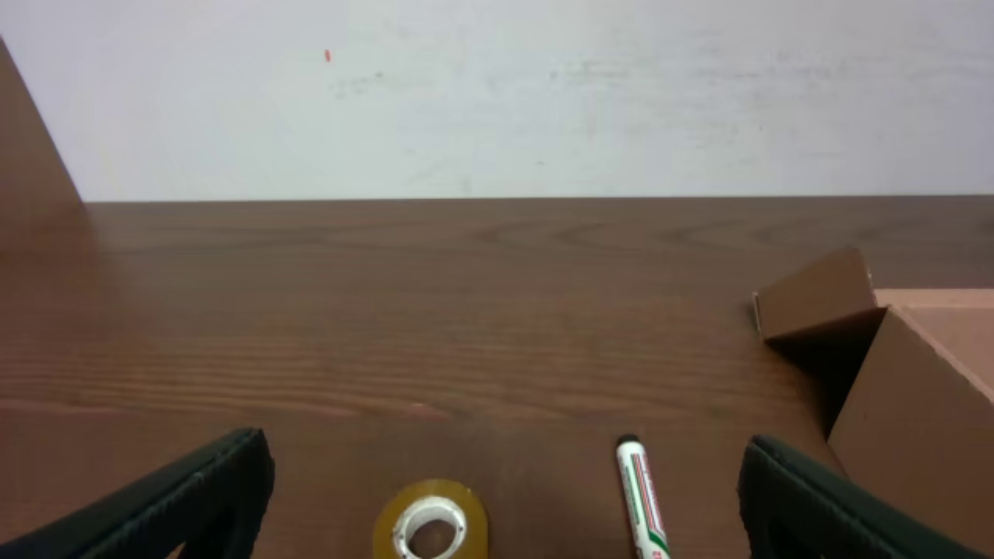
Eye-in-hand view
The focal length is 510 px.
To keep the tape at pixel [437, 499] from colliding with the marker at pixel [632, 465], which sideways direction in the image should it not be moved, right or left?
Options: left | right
right
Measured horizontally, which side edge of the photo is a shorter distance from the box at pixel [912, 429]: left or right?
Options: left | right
right
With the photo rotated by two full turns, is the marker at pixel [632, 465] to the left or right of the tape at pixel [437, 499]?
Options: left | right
right
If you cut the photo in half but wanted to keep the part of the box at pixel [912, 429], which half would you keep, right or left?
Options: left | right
right
